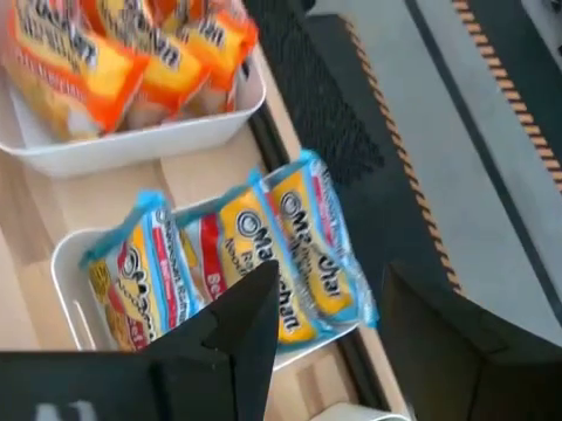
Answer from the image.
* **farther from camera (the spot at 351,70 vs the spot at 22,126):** the spot at 351,70
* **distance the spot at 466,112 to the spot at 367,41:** 55.4 centimetres
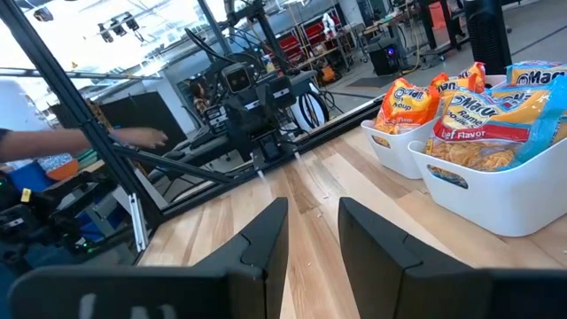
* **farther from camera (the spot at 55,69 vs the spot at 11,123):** the spot at 11,123
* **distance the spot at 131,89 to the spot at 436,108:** 487.9 centimetres
